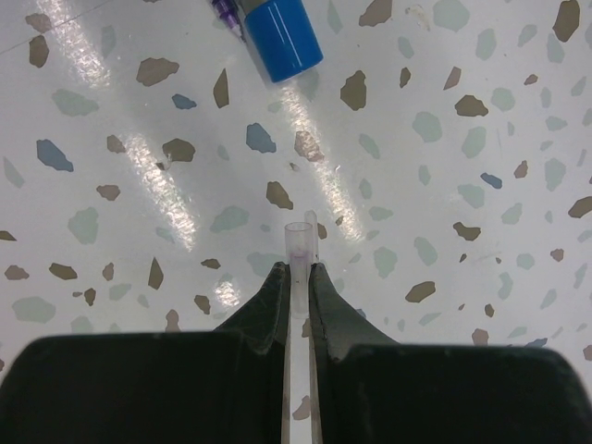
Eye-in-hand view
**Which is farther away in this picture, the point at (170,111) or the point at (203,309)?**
the point at (203,309)

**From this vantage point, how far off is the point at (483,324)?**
24.5 cm

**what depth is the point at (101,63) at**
17.3 cm

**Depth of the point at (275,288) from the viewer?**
11.2 cm

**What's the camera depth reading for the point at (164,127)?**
18.4 cm

